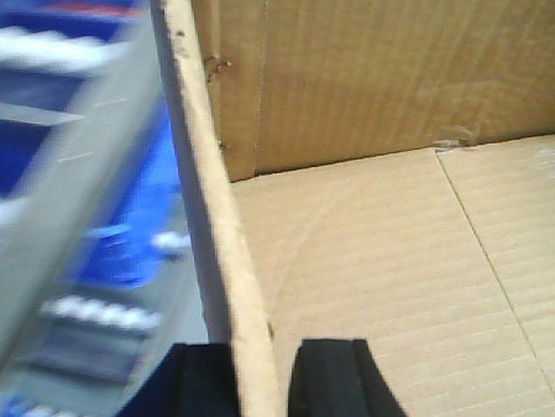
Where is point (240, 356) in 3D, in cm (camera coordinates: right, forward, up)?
(-0.5, 8.6, -2.1)

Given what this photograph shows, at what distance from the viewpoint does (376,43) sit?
27.9 centimetres

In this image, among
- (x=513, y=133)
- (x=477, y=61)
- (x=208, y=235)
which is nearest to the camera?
(x=208, y=235)

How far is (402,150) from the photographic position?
1.170 ft

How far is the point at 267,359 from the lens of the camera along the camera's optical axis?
87 millimetres

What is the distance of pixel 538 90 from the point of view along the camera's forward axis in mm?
337

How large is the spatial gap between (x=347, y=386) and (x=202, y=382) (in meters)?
0.02

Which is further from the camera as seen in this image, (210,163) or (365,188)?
(365,188)

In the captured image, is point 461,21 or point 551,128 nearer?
point 461,21

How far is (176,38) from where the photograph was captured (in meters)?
0.12

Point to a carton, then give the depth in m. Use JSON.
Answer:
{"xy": [408, 257], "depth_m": 0.323}

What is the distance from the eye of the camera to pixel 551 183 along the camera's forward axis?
35.8 centimetres

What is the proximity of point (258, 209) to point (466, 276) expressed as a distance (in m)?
0.11

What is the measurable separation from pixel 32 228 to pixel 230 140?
13.2 cm

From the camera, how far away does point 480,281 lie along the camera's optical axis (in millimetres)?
317

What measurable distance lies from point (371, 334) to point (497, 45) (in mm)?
152

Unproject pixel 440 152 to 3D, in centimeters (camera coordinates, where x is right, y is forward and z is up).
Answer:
(9.6, 36.2, 3.3)

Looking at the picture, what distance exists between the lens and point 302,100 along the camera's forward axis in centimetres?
30.1
